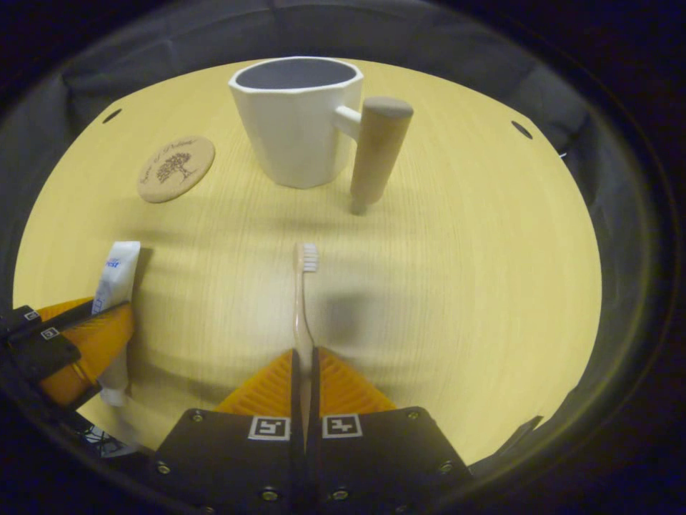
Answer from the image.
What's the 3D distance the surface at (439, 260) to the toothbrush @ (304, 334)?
12.4cm
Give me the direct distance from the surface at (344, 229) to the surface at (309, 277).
4.9cm
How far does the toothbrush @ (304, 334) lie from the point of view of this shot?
15.0cm
